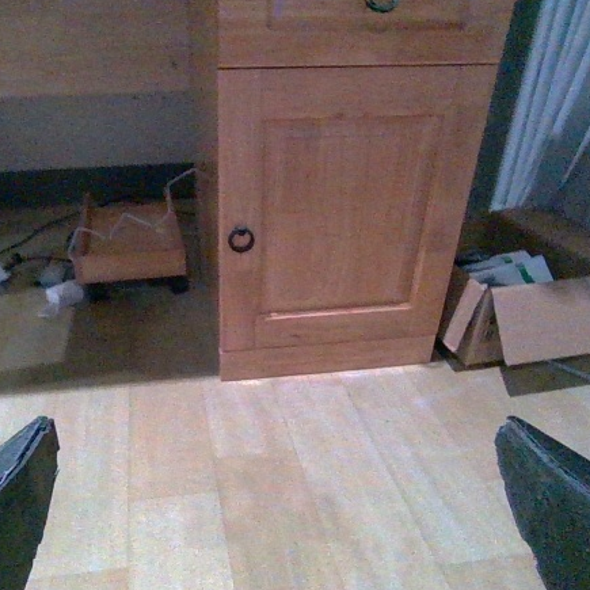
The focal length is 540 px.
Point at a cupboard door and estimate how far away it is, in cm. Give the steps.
Location: (343, 204)
Edges: (356, 68), (358, 341)
Size in the image = √((358 − 356)² + (341 − 68)²) = 273 px
Actual size ≈ 45.9 cm
Depth = focal length × actual size ÷ size in the image = 540 × 45.9 ÷ 273 = 90.8 cm
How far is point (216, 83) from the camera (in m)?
0.764
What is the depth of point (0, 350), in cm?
110.2
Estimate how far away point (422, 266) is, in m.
0.932
